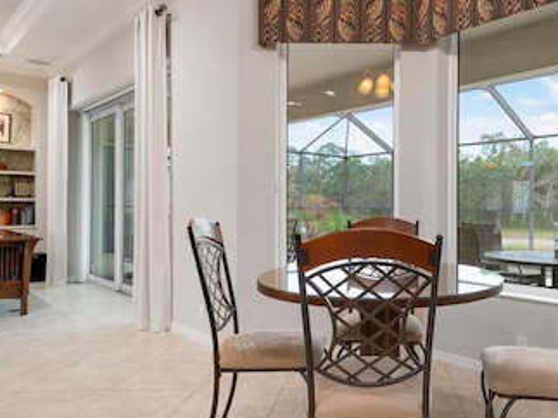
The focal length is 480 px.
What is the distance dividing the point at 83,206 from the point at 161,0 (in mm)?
3656

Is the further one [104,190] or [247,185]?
[104,190]

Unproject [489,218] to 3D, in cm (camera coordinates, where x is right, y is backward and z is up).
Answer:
(147, -314, -7)

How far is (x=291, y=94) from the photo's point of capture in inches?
140

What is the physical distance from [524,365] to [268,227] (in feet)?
7.06

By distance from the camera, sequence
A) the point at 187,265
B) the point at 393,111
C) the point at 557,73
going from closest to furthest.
the point at 557,73
the point at 393,111
the point at 187,265

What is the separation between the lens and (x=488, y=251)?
10.2 ft

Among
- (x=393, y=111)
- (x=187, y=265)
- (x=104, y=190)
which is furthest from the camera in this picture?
(x=104, y=190)

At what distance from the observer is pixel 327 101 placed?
3.62 m

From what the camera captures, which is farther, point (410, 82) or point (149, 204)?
point (149, 204)

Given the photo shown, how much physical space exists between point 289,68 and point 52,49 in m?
4.12

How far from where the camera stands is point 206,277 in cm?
220

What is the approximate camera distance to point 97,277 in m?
7.08

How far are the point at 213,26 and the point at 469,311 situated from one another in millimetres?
2793

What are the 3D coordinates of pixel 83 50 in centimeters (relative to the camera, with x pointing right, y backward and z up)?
(-226, -637, 191)

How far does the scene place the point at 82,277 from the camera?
287 inches

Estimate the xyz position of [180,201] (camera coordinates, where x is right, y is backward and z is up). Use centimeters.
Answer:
(-76, -421, 7)

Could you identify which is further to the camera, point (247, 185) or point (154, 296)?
point (154, 296)

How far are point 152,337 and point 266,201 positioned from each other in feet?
5.06

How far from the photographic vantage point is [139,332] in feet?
14.2

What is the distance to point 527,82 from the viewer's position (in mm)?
2958

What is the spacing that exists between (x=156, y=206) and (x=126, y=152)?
206cm

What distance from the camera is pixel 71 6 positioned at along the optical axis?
16.7 ft
